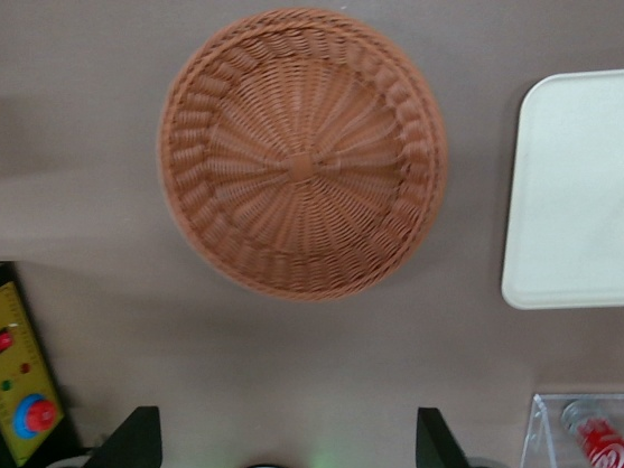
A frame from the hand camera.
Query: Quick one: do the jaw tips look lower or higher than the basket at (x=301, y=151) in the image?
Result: lower
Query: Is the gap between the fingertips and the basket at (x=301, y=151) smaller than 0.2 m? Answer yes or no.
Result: no
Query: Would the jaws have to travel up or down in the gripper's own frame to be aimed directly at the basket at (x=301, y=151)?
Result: up
